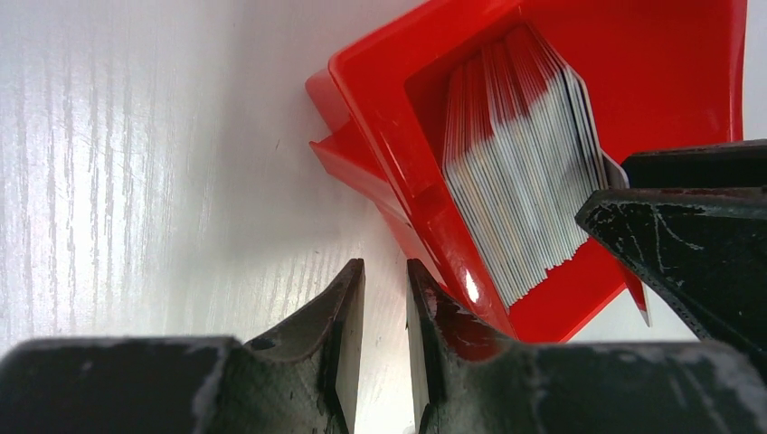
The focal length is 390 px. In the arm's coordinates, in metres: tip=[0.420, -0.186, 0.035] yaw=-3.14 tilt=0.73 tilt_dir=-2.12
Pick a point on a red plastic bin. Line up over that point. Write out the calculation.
Red plastic bin: at (653, 51)
Where the gripper would land: (360, 246)
Gap right in the picture: about 0.089 m
Gap up in the picture: about 0.077 m
Picture right, in the arm's axes = (cos(yaw), sin(yaw)) = (cos(-3.14), sin(-3.14)) = (-1.000, -0.002)
Picture up, in the arm's axes = (-sin(yaw), cos(yaw)) = (0.002, -1.000)
Move = gap right * picture right + gap up * picture up = 0.089 * (-1.000, -0.002) + 0.077 * (0.002, -1.000) = (-0.089, -0.077) m
New position = tip + move = (0.420, -0.186) + (-0.089, -0.077) = (0.331, -0.263) m
Distance to move = sqrt((-0.089)^2 + (-0.077)^2) = 0.118 m
Lined up already (within 0.02 m)? 0.118 >= 0.02, so no
